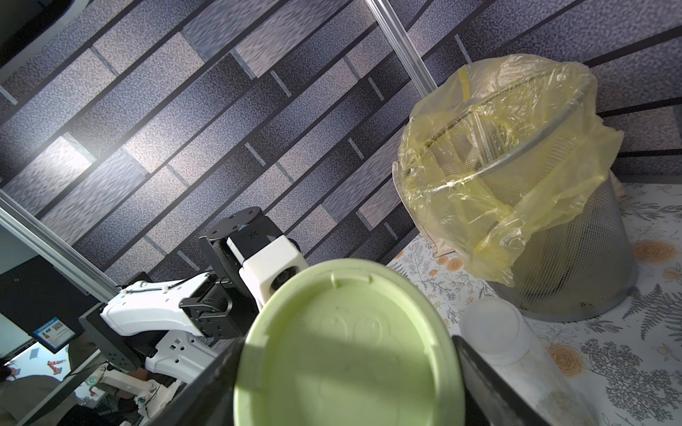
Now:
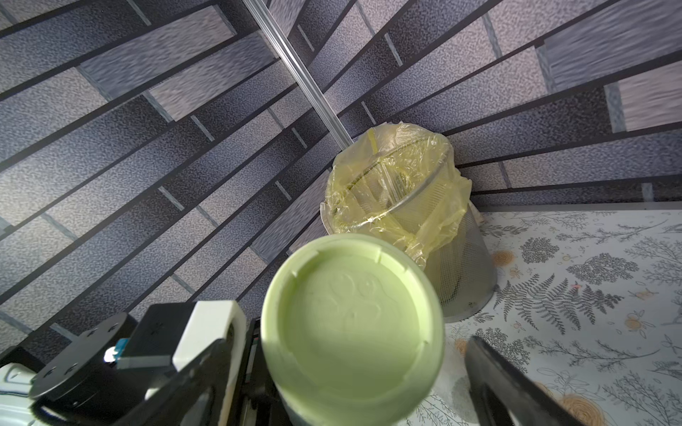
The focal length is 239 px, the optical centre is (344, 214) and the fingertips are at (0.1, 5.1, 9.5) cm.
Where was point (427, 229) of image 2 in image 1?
[534, 201]
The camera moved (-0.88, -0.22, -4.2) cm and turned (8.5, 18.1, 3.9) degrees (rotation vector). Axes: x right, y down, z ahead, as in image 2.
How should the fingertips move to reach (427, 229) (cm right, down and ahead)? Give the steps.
Same point in image 1: (534, 201)
Lens distortion: small
Corrected for the turn = (534, 201) rotated by (-8.5, -18.1, -3.9) degrees = (433, 228)
Shift in x = 433 - 427 = 6 px, too small to triangulate
Depth by eye ≈ 32.4 cm
Right of the camera ≈ 11.4 cm
Down from the camera ≈ 1.9 cm
From the fingertips = (right, down, depth) - fingertips = (11.4, 1.9, 32.4) - (0.1, 5.1, 9.5) = (11.3, -3.2, 22.9) cm
Between the fingers? no
